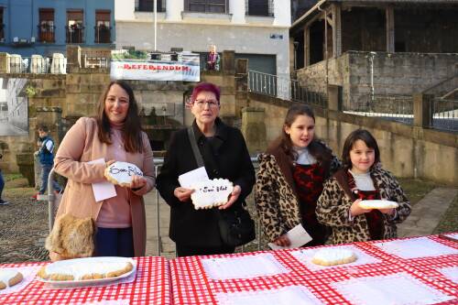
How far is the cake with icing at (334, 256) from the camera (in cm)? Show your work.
Endpoints: (311, 259), (356, 255)
True size ~ 25.4 cm
Apparent size = sqrt((356 - 311)**2 + (259 - 255)**2) = 45 px
Focal length ~ 420 px
Distance = focal length * true size / apparent size = 420 * 25.4 / 45 = 237.1 cm
